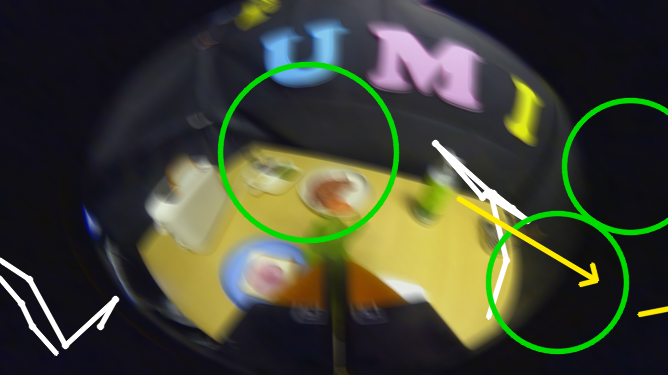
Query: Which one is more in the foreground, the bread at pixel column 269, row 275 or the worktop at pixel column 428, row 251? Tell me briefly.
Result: the bread
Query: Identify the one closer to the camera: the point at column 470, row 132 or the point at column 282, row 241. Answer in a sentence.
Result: The closer one is the point at column 282, row 241.
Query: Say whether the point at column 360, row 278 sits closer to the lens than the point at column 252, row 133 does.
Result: Yep
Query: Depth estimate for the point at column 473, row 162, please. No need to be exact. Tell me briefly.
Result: Roughly 49 cm.
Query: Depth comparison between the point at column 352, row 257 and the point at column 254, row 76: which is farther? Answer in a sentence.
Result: The farther one is the point at column 254, row 76.
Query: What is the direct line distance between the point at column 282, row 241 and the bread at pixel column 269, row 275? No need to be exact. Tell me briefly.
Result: Roughly 9 cm in a straight line.
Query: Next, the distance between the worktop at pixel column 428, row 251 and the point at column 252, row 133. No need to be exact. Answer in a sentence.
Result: My estimate is 96 cm.
